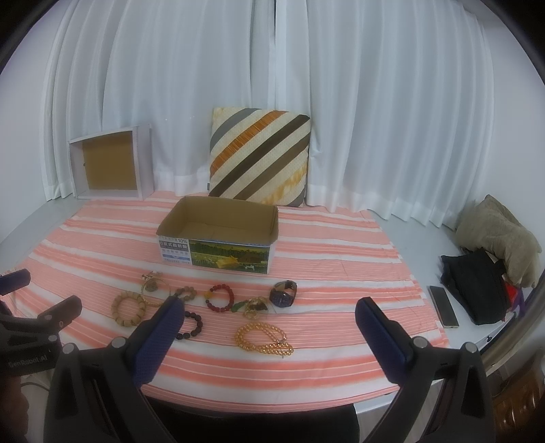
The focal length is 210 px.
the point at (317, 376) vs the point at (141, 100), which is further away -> The point at (141, 100).
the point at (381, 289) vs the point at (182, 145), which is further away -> The point at (182, 145).
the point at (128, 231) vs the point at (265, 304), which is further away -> The point at (128, 231).
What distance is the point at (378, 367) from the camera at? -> Roughly 11.4 in.
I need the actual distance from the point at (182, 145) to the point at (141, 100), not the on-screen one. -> approx 12.4 in
